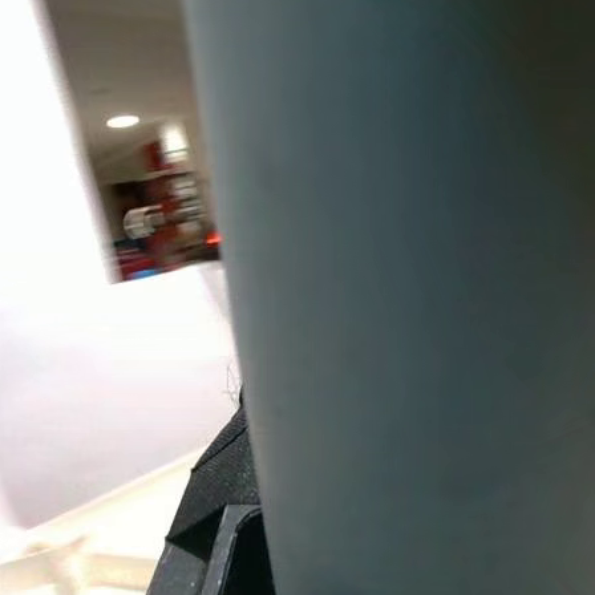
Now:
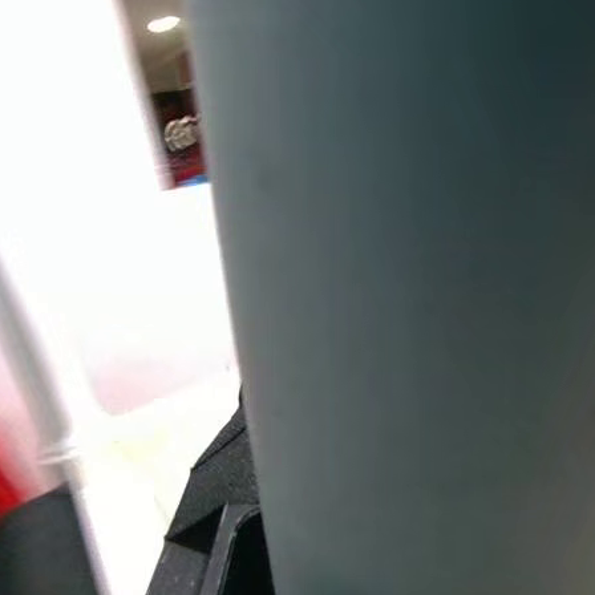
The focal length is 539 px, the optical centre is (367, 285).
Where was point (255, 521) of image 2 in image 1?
on the gripper
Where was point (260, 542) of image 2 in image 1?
on the gripper
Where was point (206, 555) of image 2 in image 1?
on the gripper
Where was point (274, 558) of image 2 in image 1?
on the gripper
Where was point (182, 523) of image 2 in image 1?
on the gripper
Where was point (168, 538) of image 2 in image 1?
on the gripper
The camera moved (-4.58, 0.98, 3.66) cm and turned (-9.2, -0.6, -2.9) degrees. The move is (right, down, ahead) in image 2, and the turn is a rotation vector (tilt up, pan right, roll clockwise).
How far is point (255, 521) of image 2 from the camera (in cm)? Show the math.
Same point in image 1: it moves with the camera, so can't triangulate
Estimated depth ≈ 6.5 cm
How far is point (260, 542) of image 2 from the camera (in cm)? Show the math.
Same point in image 1: it moves with the camera, so can't triangulate
Estimated depth ≈ 6.5 cm
